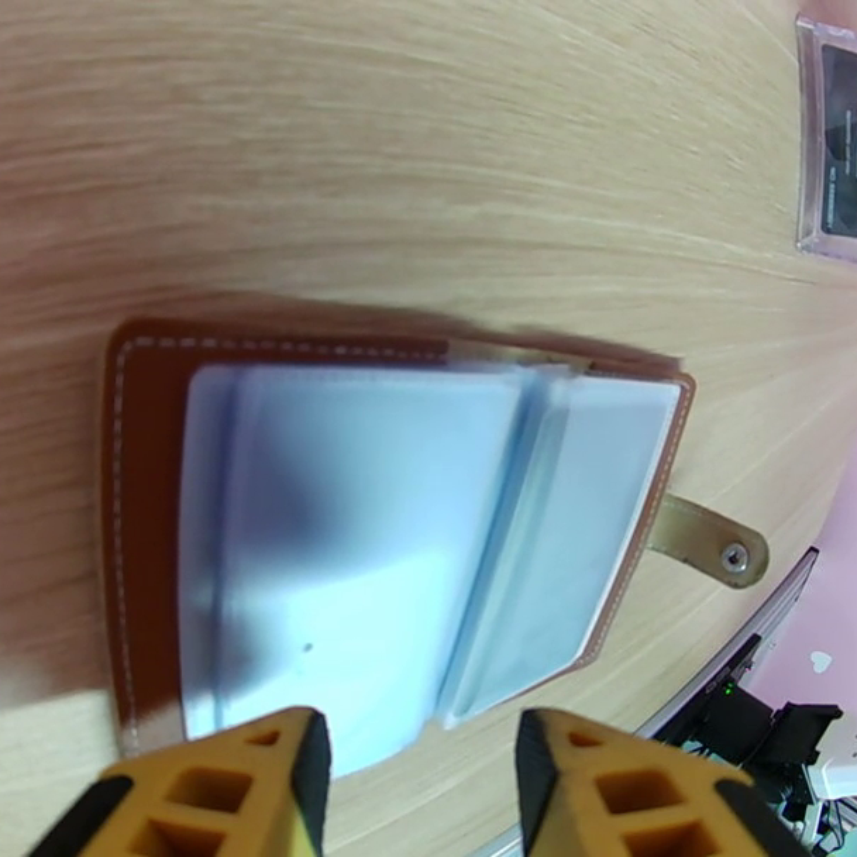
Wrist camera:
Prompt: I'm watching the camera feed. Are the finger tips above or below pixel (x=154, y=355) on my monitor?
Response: below

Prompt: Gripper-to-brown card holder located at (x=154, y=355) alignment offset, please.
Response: left by 3.5 centimetres, up by 6.2 centimetres

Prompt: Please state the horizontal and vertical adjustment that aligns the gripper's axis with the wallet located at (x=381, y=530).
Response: left by 0.8 centimetres, up by 2.4 centimetres

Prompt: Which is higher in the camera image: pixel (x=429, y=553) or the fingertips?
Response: pixel (x=429, y=553)

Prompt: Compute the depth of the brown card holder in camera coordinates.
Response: 7.0 centimetres

